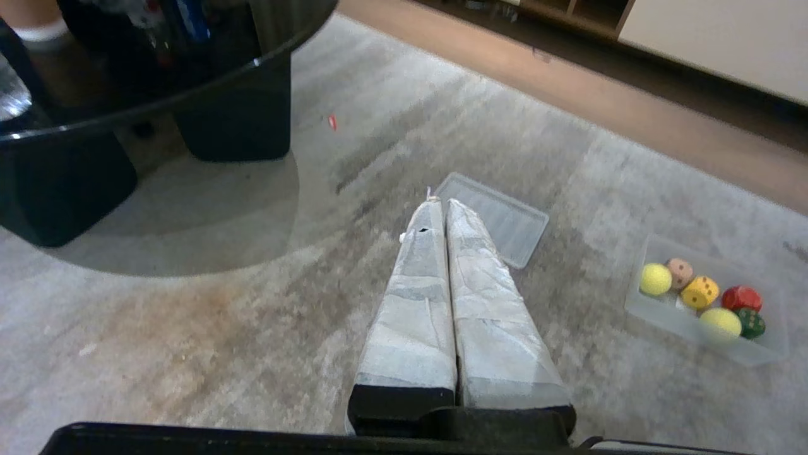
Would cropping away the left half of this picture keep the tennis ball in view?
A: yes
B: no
A
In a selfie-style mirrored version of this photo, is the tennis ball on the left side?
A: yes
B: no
A
